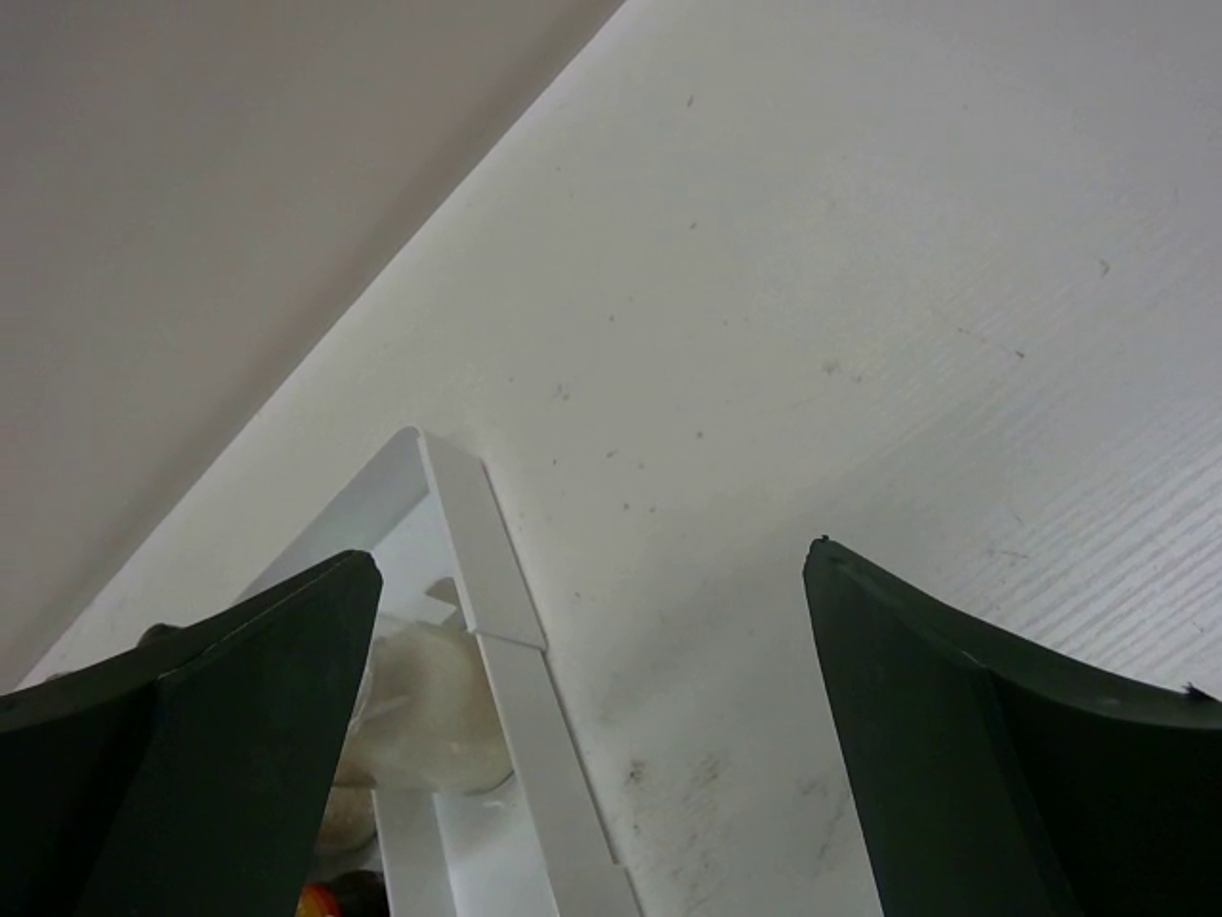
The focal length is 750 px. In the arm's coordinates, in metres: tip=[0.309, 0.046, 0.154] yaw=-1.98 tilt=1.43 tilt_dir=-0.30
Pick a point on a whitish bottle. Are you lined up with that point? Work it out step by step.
Whitish bottle: at (430, 707)
Spot straight below the gripper: (863, 686)
Error right in the picture ~ -0.134 m
Error up in the picture ~ 0.002 m
Picture right, in the arm's axes = (cos(yaw), sin(yaw)) = (cos(-1.98), sin(-1.98)) = (-0.398, -0.917)
Picture up, in the arm's axes = (-sin(yaw), cos(yaw)) = (0.917, -0.398)
Move = error right * picture right + error up * picture up = -0.134 * (-0.398, -0.917) + 0.002 * (0.917, -0.398) = (0.055, 0.122) m
New position = tip + move = (0.309, 0.046) + (0.055, 0.122) = (0.364, 0.168) m
Distance to move = sqrt(0.055**2 + 0.122**2) = 0.134 m
Lined up (within 0.02 m)? 0.134 >= 0.02, so no
